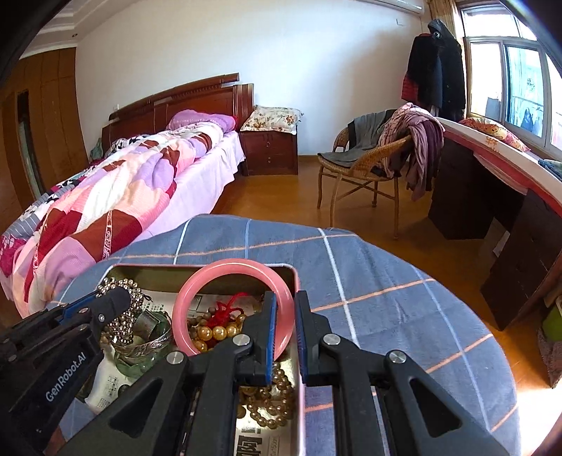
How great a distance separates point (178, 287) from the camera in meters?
0.197

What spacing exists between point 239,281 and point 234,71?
233.0 centimetres

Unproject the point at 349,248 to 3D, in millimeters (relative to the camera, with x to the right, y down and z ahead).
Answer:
(74, 8, 233)

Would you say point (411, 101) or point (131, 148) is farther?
point (411, 101)

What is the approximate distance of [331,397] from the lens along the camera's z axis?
4.86 inches

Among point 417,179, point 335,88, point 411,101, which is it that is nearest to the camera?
point 417,179

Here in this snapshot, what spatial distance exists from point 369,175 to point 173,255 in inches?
37.75

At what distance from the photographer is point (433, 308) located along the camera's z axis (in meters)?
0.160

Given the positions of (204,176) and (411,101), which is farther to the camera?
(411,101)

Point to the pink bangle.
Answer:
(210, 274)

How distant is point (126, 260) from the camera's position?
233 millimetres

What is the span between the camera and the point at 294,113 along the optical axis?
1769 mm

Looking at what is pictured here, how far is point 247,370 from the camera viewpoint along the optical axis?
0.064 metres

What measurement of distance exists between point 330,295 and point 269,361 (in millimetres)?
134

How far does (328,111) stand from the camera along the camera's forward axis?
74.12 inches

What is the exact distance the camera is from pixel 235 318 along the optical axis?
0.150m

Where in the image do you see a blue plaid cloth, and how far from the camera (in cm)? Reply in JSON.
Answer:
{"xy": [369, 281], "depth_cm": 19.8}

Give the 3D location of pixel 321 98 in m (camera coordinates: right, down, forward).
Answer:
(0.384, -1.439, 1.803)

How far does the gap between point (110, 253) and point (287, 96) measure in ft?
6.812
